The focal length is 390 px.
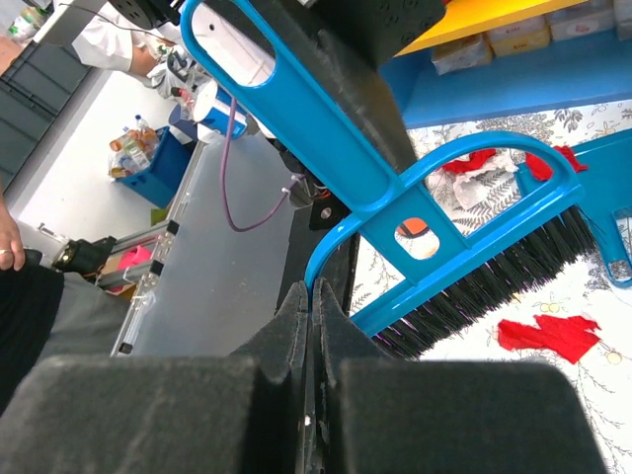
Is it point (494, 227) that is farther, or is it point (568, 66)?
point (568, 66)

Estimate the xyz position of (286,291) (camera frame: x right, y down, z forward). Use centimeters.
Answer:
(-4.5, 7.7, 59.1)

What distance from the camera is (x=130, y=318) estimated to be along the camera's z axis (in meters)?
0.824

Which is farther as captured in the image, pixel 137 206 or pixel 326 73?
pixel 137 206

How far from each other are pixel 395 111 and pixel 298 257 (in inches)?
17.78

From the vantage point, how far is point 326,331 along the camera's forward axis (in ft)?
0.311

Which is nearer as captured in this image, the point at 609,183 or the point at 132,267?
the point at 609,183

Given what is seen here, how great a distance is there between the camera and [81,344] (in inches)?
33.52

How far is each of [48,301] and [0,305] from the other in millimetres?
92

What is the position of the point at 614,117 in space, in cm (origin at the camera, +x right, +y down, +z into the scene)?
(32.8, -13.7, 42.2)

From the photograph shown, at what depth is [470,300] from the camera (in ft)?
0.476

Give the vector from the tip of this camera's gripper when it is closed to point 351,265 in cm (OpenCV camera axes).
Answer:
(5.0, 1.4, 39.5)

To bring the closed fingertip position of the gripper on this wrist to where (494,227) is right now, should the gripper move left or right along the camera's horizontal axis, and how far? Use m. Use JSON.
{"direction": "right", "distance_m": 0.064}

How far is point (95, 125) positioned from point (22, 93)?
1.077ft

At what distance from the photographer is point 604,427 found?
0.302 meters

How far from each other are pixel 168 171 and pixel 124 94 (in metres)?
0.443

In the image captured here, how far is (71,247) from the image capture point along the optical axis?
1.000 m

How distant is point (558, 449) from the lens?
0.098 ft

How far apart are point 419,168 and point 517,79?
1.633ft

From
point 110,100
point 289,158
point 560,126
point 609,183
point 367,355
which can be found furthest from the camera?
point 110,100

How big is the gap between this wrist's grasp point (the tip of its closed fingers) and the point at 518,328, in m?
0.303

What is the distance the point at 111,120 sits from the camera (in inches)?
75.69

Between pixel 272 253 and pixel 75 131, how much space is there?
5.296 ft

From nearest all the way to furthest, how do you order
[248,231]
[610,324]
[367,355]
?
[367,355], [610,324], [248,231]

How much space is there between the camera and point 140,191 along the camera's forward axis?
2051 mm

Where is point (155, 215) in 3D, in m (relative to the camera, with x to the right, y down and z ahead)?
(-0.844, -0.134, 2.029)

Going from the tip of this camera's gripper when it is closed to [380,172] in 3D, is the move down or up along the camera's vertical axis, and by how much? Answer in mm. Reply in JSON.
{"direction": "up", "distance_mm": 41}
